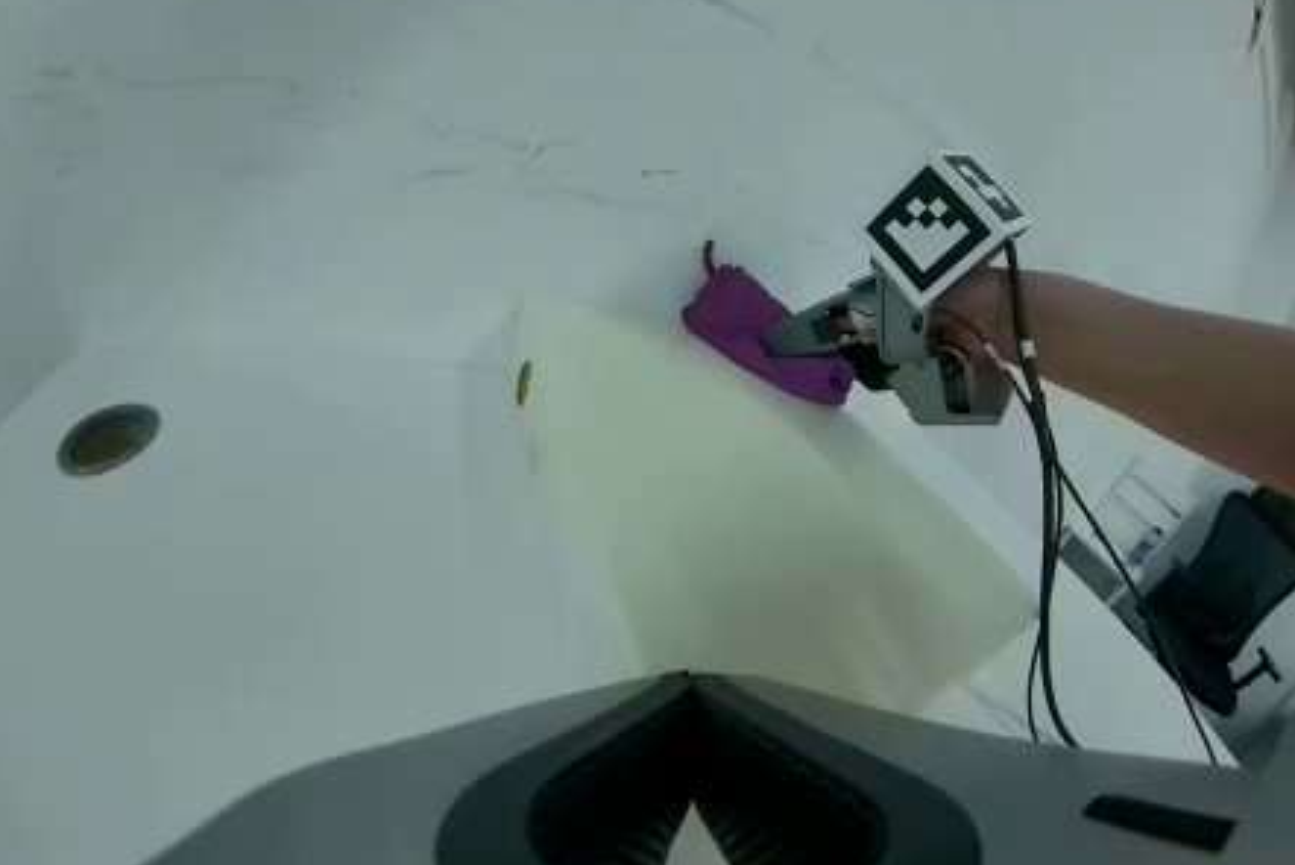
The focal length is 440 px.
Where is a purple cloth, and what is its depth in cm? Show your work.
Pixel: (748, 326)
Endpoints: (701, 288), (840, 406)
Apparent size = √((840 − 701)² + (406 − 288)²) = 182 px
Real size ≈ 14.9 cm
Depth = focal length × real size ÷ apparent size = 440 × 14.9 ÷ 182 = 36.0 cm
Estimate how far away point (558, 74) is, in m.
0.23
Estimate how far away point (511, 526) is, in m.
0.23
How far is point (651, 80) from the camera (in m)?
0.25
